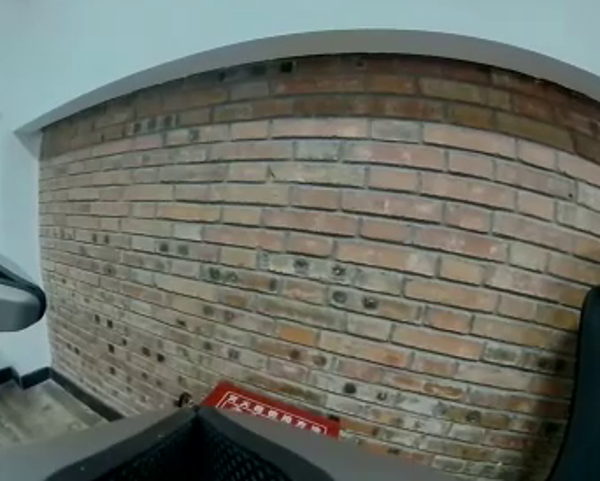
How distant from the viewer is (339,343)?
2.260 feet

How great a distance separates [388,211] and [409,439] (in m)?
0.618

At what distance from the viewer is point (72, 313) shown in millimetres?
895

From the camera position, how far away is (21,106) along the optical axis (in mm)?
672

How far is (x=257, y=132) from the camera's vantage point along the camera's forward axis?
70.7 cm

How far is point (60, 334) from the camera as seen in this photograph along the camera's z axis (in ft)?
3.057

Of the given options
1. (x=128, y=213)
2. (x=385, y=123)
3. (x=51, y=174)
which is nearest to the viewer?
(x=385, y=123)

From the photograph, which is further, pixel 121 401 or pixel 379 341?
pixel 121 401

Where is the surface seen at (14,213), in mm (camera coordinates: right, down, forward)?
(-1341, -197, 804)

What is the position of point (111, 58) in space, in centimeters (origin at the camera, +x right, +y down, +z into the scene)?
(-49.1, -56.6, 57.9)

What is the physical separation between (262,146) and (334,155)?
0.187 metres

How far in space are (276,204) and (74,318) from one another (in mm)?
1085

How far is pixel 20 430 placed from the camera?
552mm

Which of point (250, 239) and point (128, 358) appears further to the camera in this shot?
point (128, 358)

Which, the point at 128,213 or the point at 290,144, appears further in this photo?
the point at 128,213

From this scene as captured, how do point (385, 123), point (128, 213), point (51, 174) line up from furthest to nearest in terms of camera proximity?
1. point (51, 174)
2. point (128, 213)
3. point (385, 123)

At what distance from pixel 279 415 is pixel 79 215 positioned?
1.077m

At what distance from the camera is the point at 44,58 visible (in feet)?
1.824

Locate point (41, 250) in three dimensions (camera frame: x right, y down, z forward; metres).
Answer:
(-1.290, 0.005, 0.925)

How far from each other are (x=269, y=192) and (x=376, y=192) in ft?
0.864

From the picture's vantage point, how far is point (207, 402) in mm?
594

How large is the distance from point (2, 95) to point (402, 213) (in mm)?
1591

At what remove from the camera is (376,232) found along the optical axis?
2.191ft
